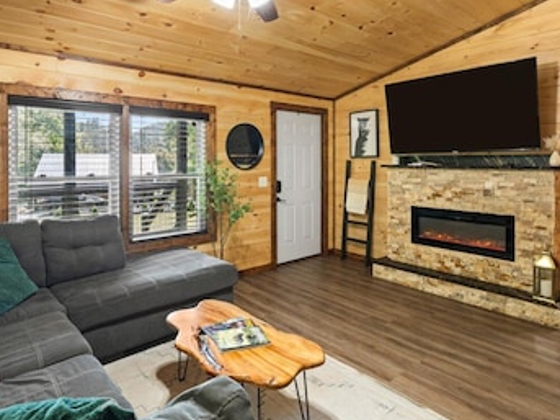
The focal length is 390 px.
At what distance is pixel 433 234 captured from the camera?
444cm

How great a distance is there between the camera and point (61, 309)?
2.48 m

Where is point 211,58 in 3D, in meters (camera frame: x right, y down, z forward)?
(-0.71, -1.56, 3.74)

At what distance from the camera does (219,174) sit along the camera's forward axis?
174 inches

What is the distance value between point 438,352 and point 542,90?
2.64 metres

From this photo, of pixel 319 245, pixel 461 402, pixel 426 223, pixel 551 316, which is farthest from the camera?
pixel 319 245

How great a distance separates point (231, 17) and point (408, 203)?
2822mm

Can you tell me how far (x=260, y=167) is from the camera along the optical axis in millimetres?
4859

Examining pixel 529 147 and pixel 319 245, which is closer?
pixel 529 147

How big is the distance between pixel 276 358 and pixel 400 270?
2.81 m

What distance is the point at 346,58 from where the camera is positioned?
4202mm

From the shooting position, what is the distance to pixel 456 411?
2.41 m

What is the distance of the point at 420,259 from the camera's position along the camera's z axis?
14.7 feet

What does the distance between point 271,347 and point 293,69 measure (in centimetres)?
316

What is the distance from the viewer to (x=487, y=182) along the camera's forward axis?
3.95m

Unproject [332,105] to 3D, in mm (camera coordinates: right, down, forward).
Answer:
(736, -1561, 5580)

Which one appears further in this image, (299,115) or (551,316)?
(299,115)

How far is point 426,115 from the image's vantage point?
13.8 ft

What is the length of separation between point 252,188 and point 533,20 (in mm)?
3343

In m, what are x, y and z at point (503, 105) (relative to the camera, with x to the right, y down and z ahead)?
(2.08, -1.01, 3.71)

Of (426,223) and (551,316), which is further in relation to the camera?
(426,223)

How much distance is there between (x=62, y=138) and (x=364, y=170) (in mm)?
3691

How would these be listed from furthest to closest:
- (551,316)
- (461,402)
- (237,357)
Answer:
1. (551,316)
2. (461,402)
3. (237,357)
